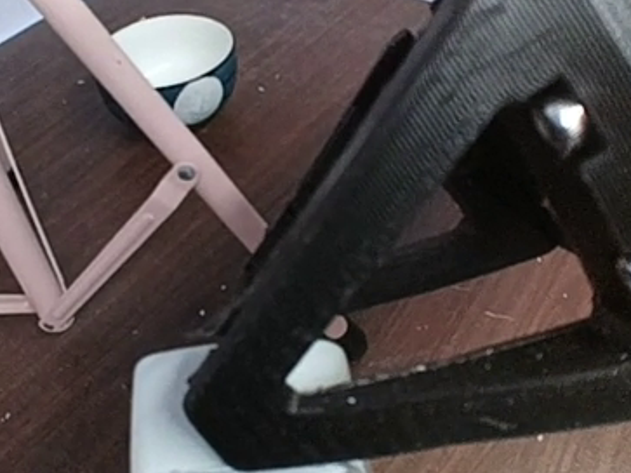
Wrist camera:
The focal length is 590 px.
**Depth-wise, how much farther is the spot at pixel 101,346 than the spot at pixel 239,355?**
approx. 9.6 inches

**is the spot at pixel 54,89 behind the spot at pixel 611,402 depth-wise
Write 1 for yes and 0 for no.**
1

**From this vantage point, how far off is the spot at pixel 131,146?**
approx. 17.3 inches

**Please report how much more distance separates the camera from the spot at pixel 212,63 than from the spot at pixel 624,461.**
approx. 6.2 inches

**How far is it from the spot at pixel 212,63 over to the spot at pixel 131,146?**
approx. 3.6 inches

